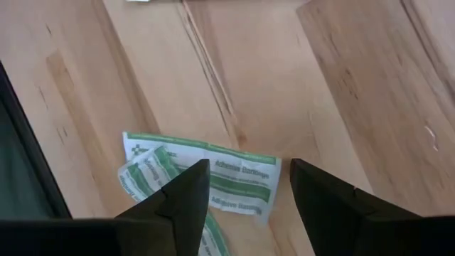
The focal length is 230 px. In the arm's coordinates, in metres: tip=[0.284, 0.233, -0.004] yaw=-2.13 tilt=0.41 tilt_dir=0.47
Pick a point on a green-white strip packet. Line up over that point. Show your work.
Green-white strip packet: at (151, 170)
Going straight down, the gripper lands at: (257, 163)
Gap right in the picture ≈ -0.062 m
Gap up in the picture ≈ -0.010 m
Picture right, in the arm's axes = (cos(yaw), sin(yaw)) = (cos(-2.13), sin(-2.13)) = (-0.531, -0.848)
Picture up, in the arm's axes = (-sin(yaw), cos(yaw)) = (0.848, -0.531)
Move = gap right · picture right + gap up · picture up = -0.062 · (-0.531, -0.848) + (-0.010) · (0.848, -0.531) = (0.024, 0.058) m
New position = tip + move = (0.284, 0.233) + (0.024, 0.058) = (0.308, 0.291) m
Length of the move = √(0.024² + 0.058²) = 0.063 m
Lined up before moving (within 0.02 m)? 0.063 ≥ 0.02, so no
